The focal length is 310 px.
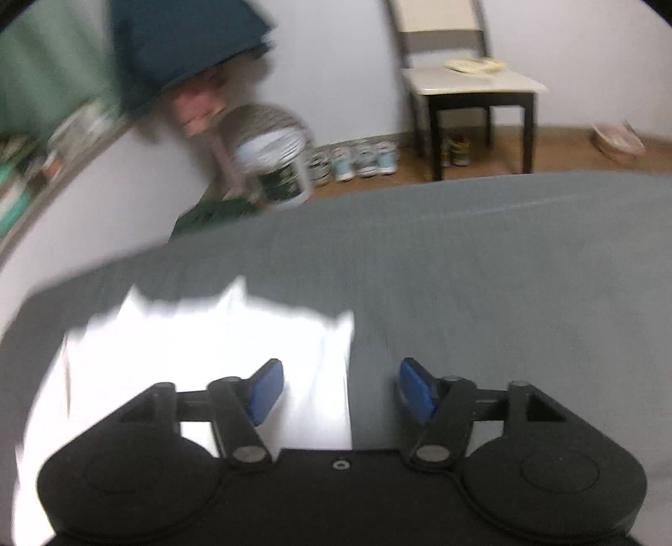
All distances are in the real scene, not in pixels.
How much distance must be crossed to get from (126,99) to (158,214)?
0.495 meters

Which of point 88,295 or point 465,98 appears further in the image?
point 465,98

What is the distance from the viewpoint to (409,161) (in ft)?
4.184

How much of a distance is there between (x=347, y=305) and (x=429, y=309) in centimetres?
5.7

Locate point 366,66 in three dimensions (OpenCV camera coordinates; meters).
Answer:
(0.101, -1.026, 1.142)

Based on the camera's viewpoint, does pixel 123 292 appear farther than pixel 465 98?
No

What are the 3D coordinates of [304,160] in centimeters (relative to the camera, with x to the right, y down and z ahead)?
(-15.3, -50.6, 111.8)

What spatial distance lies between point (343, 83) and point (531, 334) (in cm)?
144.4

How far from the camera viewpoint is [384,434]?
0.152 meters

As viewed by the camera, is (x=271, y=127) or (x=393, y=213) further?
(x=271, y=127)

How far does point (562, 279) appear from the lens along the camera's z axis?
0.189 m

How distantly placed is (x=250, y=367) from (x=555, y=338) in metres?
0.201

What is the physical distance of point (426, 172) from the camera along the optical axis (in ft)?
3.893

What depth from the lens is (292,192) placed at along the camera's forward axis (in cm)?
112.0

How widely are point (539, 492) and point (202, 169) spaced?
1.675 metres

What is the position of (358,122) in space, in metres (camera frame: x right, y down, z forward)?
(0.072, -0.832, 1.365)

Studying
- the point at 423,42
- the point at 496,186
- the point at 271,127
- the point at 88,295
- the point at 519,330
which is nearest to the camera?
the point at 519,330

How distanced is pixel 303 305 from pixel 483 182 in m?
0.208

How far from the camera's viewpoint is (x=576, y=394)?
0.445ft

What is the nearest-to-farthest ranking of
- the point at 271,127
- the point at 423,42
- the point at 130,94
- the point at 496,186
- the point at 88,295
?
the point at 496,186 < the point at 88,295 < the point at 130,94 < the point at 423,42 < the point at 271,127

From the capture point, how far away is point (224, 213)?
34.11 inches

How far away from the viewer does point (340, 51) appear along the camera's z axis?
3.563ft

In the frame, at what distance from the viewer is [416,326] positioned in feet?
0.638
